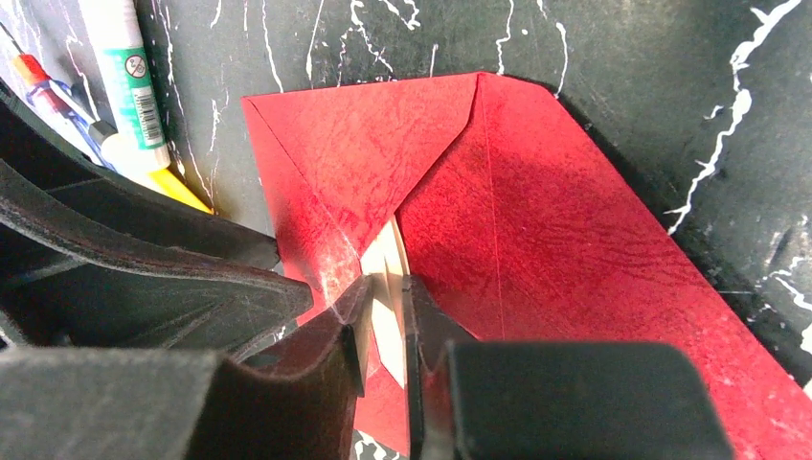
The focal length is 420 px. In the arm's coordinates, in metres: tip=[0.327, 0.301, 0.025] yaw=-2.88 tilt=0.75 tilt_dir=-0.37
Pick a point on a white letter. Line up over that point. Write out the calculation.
White letter: pixel (386, 277)
Going straight down, the gripper lands at: (386, 282)
Error right in the image ~ 0.000 m
Error up in the image ~ 0.003 m
Image right, in the arm's axes = (cos(yaw), sin(yaw)) = (cos(-2.88), sin(-2.88)) = (-0.966, -0.259)
Image up, in the arm's axes = (-sin(yaw), cos(yaw)) = (0.259, -0.966)
Move = error right * image right + error up * image up = 0.000 * (-0.966, -0.259) + 0.003 * (0.259, -0.966) = (0.001, -0.003) m
New position = tip + move = (0.327, 0.301) + (0.001, -0.003) = (0.328, 0.298) m
Length of the move = sqrt(0.001**2 + (-0.003)**2) = 0.003 m
Lined up already (within 0.02 m)? 0.003 < 0.02, so yes
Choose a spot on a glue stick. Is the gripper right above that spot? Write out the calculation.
Glue stick: pixel (124, 77)
Going straight down, the gripper lands at: (386, 282)
Error right in the image ~ -0.141 m
Error up in the image ~ 0.064 m
Image right, in the arm's axes = (cos(yaw), sin(yaw)) = (cos(-2.88), sin(-2.88)) = (-0.966, -0.259)
Image up, in the arm's axes = (-sin(yaw), cos(yaw)) = (0.259, -0.966)
Move = error right * image right + error up * image up = -0.141 * (-0.966, -0.259) + 0.064 * (0.259, -0.966) = (0.153, -0.025) m
New position = tip + move = (0.327, 0.301) + (0.153, -0.025) = (0.480, 0.276) m
Length of the move = sqrt(0.153**2 + (-0.025)**2) = 0.155 m
Lined up (within 0.02 m)? 0.155 >= 0.02, so no
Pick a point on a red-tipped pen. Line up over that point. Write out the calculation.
Red-tipped pen: pixel (30, 68)
Going straight down, the gripper lands at: (386, 282)
Error right in the image ~ -0.269 m
Error up in the image ~ 0.062 m
Image right, in the arm's axes = (cos(yaw), sin(yaw)) = (cos(-2.88), sin(-2.88)) = (-0.966, -0.259)
Image up, in the arm's axes = (-sin(yaw), cos(yaw)) = (0.259, -0.966)
Move = error right * image right + error up * image up = -0.269 * (-0.966, -0.259) + 0.062 * (0.259, -0.966) = (0.276, 0.010) m
New position = tip + move = (0.327, 0.301) + (0.276, 0.010) = (0.603, 0.311) m
Length of the move = sqrt(0.276**2 + 0.010**2) = 0.276 m
Lined up already (within 0.02 m)? 0.276 >= 0.02, so no
